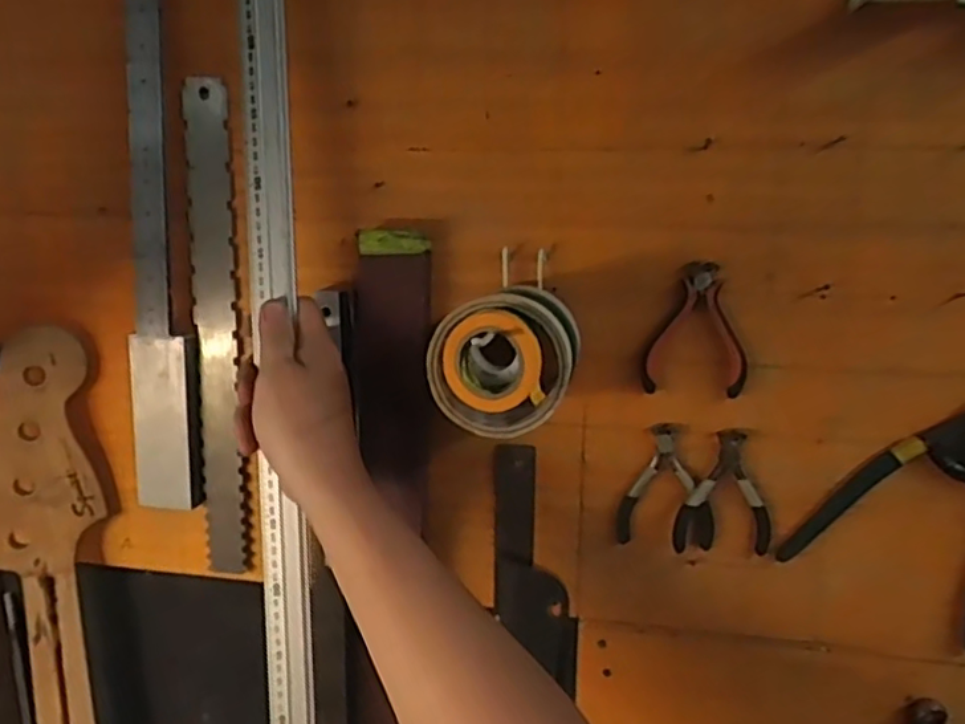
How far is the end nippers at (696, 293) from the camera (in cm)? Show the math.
Edge pixels: (715, 262), (646, 392)
True size ≈ 10.9 cm
Size in the image = sqrt((715 - 646)^2 + (392 - 262)^2) = 147 px
Focal length ≈ 750 px
Distance from the camera = focal length * true size / size in the image = 750 * 10.9 / 147 = 55.6 cm
